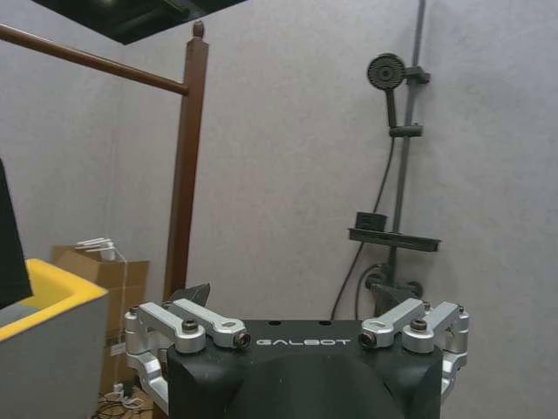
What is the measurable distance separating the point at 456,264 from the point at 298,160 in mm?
731

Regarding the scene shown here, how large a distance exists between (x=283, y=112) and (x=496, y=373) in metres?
1.239

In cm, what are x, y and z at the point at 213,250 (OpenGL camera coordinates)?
(-31.9, -19.8, -175.9)

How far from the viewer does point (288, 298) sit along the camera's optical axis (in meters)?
1.467

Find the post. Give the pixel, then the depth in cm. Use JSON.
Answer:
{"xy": [184, 175], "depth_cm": 72.1}

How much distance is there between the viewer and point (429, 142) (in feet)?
3.819

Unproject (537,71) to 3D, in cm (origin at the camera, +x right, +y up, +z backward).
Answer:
(77.0, 41.2, -99.6)

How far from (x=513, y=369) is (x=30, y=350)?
1628 millimetres

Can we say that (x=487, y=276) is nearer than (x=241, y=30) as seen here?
Yes

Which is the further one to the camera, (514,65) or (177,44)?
(177,44)

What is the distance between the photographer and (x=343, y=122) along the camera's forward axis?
1.362 meters

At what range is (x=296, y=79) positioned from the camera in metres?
1.512

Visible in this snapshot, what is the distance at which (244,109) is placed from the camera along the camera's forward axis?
5.543 ft

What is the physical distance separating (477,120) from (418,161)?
0.697 feet

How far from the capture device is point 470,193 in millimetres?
1080

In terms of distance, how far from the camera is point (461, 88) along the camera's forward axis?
43.85 inches

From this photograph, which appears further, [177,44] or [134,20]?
[134,20]

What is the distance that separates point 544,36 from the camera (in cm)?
99.2
